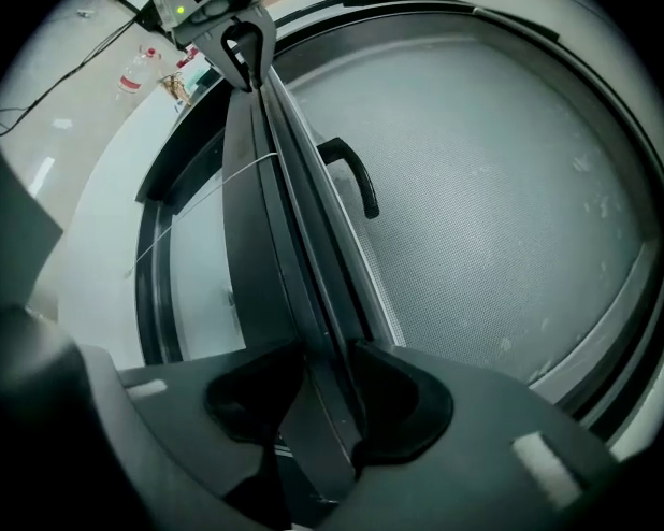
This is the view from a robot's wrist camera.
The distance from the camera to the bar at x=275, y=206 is 11.0 centimeters.
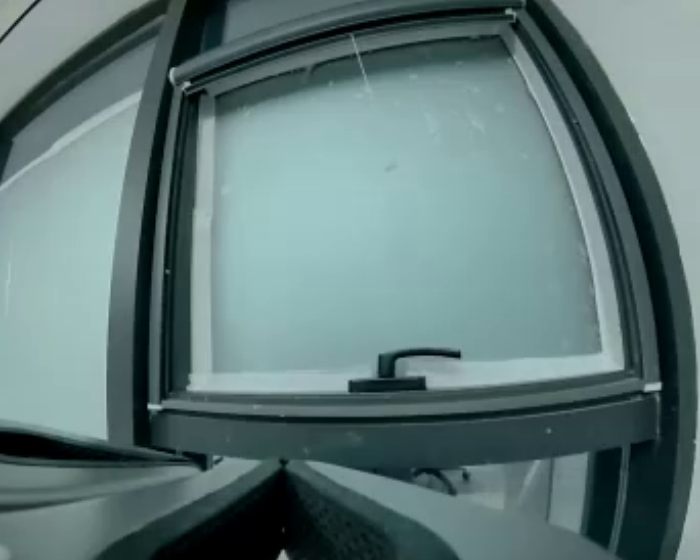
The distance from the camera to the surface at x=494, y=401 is 53.4 centimeters.
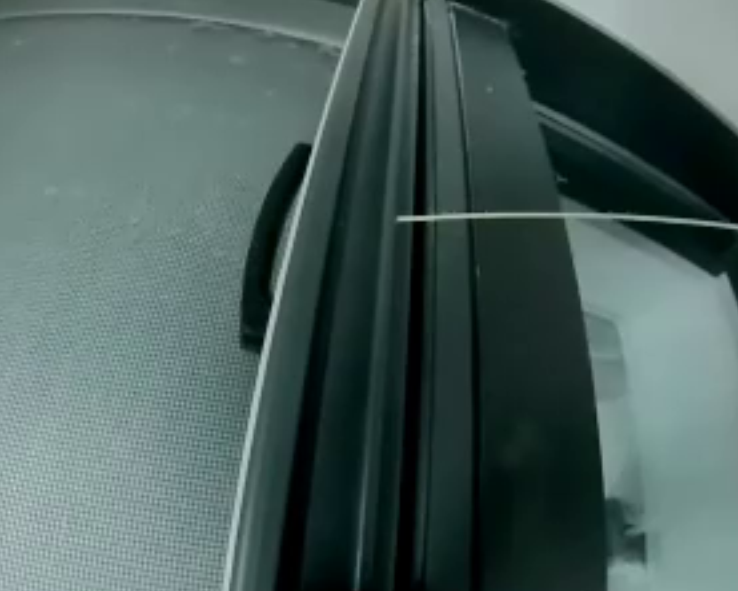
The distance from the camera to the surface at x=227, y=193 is 26.0 centimeters.
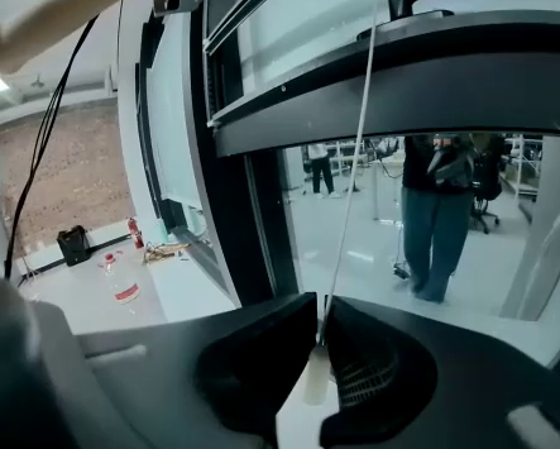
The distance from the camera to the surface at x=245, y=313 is 8.5 centimeters.
